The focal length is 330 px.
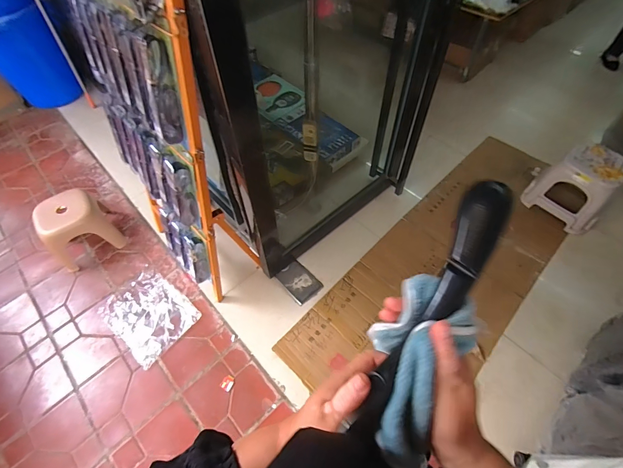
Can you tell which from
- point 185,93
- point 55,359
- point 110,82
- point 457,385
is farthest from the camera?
point 55,359

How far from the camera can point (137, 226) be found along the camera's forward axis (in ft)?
5.50

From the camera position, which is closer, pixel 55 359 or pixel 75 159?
pixel 55 359

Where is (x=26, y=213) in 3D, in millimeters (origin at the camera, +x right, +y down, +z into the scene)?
(-1540, -112, 1777)

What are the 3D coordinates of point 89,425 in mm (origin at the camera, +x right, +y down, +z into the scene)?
(-826, 711, 1221)

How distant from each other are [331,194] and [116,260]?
3.591 feet

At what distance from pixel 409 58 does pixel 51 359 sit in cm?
181.5

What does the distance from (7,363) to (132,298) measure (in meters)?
0.50

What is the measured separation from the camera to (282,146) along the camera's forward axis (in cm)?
164.8

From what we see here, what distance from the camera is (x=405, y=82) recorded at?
1.23 meters

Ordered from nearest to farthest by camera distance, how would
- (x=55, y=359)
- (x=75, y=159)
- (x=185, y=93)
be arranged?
(x=185, y=93), (x=55, y=359), (x=75, y=159)

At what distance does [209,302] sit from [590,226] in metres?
1.71

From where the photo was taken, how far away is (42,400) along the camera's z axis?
125.9 centimetres

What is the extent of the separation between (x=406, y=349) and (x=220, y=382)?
118.3 cm

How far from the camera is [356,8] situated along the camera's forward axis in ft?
6.62

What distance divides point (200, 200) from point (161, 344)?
75.0 cm

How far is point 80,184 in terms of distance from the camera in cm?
183.1

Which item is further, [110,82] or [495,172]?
[495,172]

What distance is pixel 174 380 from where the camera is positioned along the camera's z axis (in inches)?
51.38

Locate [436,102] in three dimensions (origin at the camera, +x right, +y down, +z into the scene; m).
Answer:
(0.782, -0.822, 2.061)

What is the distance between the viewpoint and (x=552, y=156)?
1955 millimetres

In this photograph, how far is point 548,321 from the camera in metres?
1.29

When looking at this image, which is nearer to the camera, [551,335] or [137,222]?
[551,335]
